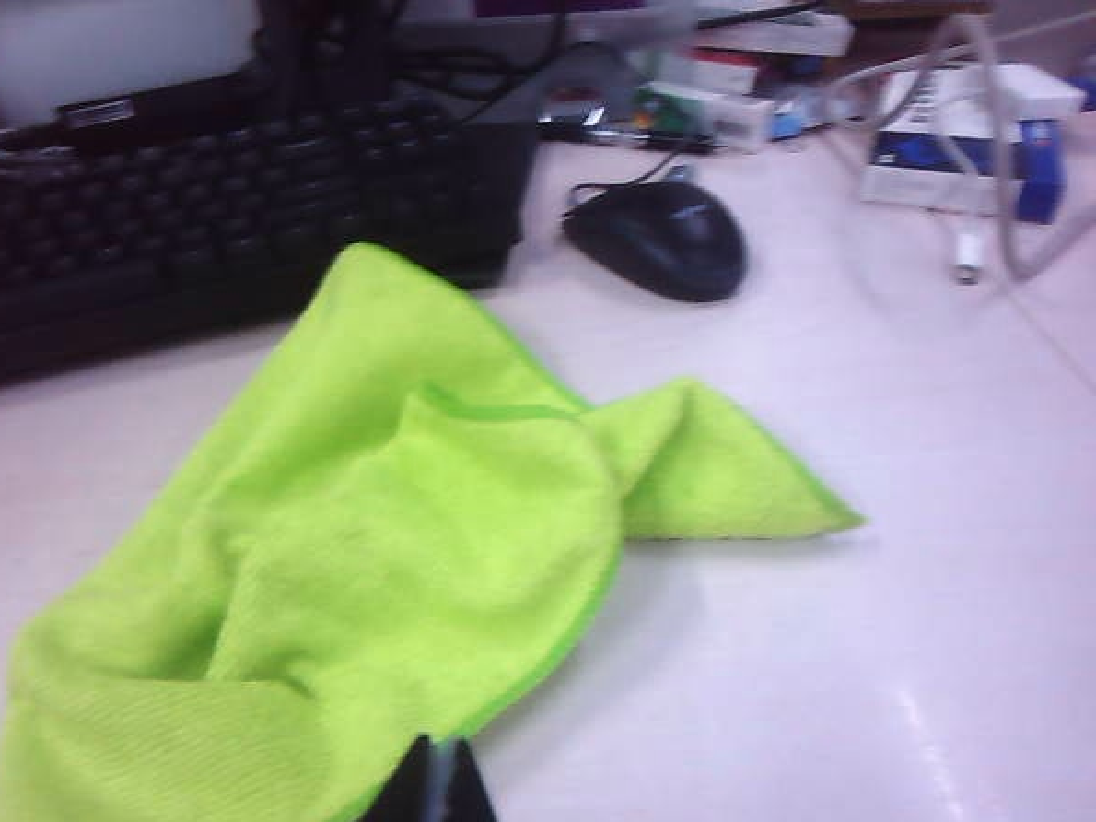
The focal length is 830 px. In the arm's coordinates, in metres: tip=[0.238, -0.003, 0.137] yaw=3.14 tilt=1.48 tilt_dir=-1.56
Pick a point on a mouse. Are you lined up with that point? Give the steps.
Mouse: at (658, 240)
Where the gripper would land, going straight down: below the picture
Error right in the picture ~ 0.064 m
Error up in the picture ~ 0.313 m
Picture right, in the arm's axes = (cos(yaw), sin(yaw)) = (cos(3.14), sin(3.14)) = (-1.000, 0.002)
Picture up, in the arm's axes = (-sin(yaw), cos(yaw)) = (-0.002, -1.000)
Move = error right * picture right + error up * picture up = 0.064 * (-1.000, 0.002) + 0.313 * (-0.002, -1.000) = (-0.065, -0.313) m
New position = tip + move = (0.238, -0.003) + (-0.065, -0.313) = (0.173, -0.316) m
Length of the move = sqrt((-0.065)**2 + (-0.313)**2) = 0.320 m
Lined up (within 0.02 m)? 0.320 >= 0.02, so no
